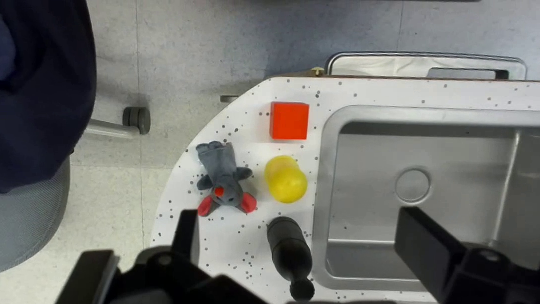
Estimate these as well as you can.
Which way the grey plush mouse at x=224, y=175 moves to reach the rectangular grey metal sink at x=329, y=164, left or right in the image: right.
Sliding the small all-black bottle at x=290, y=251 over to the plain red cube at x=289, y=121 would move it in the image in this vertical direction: up.
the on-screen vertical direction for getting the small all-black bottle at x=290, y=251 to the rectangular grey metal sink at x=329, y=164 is up
